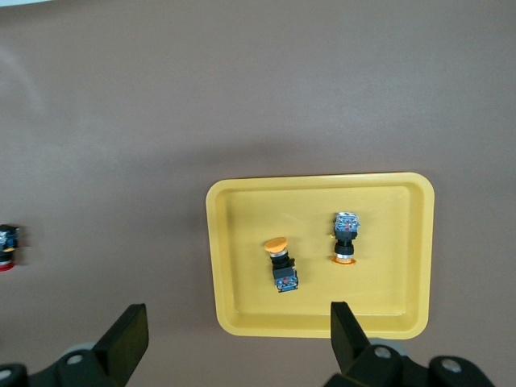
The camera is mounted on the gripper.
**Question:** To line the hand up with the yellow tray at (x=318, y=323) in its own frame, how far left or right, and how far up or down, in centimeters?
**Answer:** right by 10.9cm and down by 19.1cm

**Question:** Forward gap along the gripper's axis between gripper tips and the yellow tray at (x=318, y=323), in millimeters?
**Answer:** approximately 325mm

